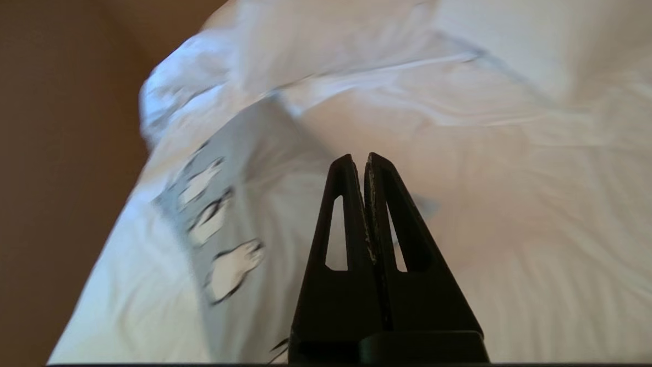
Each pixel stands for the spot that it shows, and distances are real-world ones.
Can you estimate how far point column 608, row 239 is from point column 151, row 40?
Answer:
271.9 centimetres
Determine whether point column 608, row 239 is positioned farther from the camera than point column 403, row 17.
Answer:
no
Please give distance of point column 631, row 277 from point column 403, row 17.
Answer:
74.2 centimetres
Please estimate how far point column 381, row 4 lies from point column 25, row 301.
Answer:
163.9 centimetres
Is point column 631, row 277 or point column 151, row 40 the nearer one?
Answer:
point column 631, row 277
